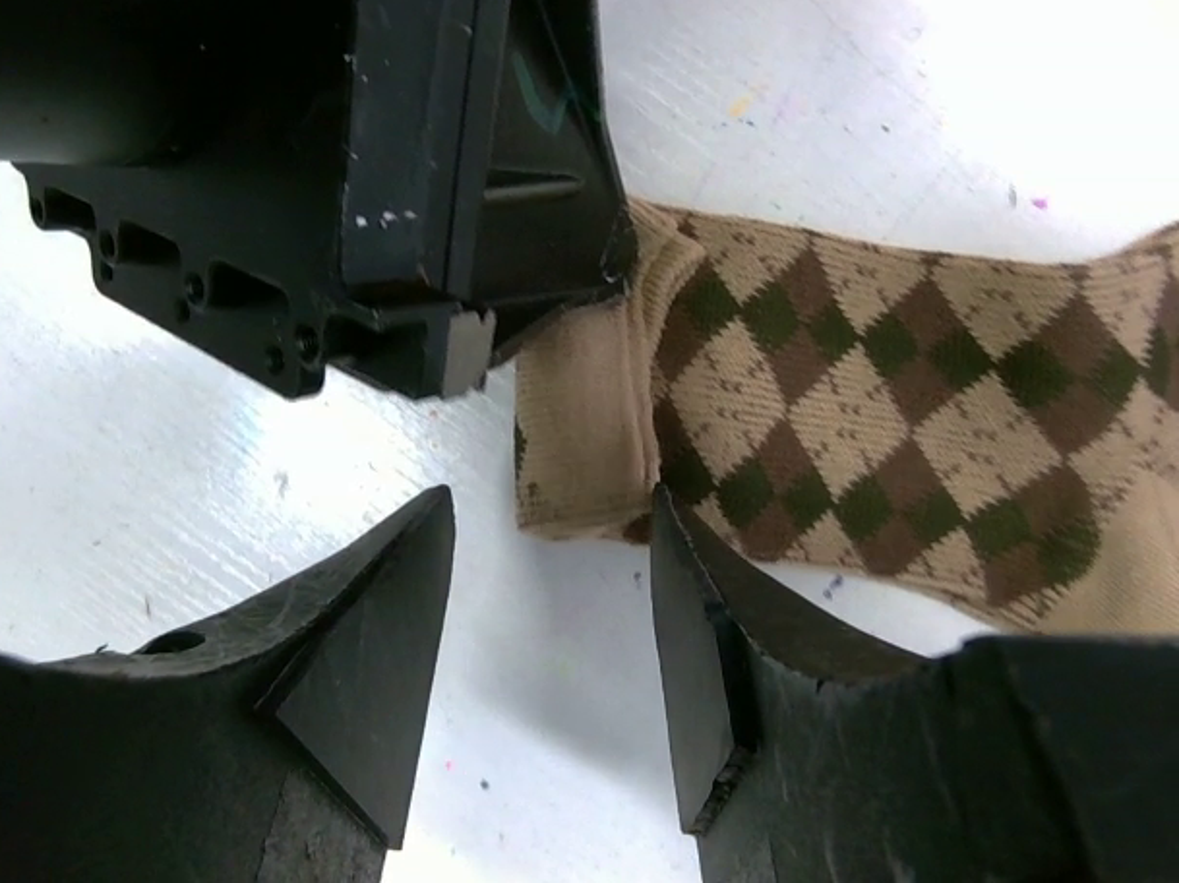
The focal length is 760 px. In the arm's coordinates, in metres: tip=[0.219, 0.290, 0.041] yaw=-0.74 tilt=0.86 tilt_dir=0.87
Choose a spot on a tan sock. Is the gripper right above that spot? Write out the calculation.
Tan sock: at (949, 426)
Where the gripper would land: (554, 497)
Gap right in the picture: about 0.088 m
Gap up in the picture: about 0.016 m
Picture right, in the arm's axes = (cos(yaw), sin(yaw)) = (cos(-0.74), sin(-0.74)) = (0.738, -0.674)
Picture up, in the arm's axes = (-sin(yaw), cos(yaw)) = (0.674, 0.738)
Move = gap right * picture right + gap up * picture up = 0.088 * (0.738, -0.674) + 0.016 * (0.674, 0.738) = (0.076, -0.048) m
Target = tip + move = (0.219, 0.290) + (0.076, -0.048) = (0.295, 0.242) m
Distance to move = sqrt(0.076^2 + (-0.048)^2) = 0.090 m
Lined up (within 0.02 m)? 0.090 >= 0.02, so no
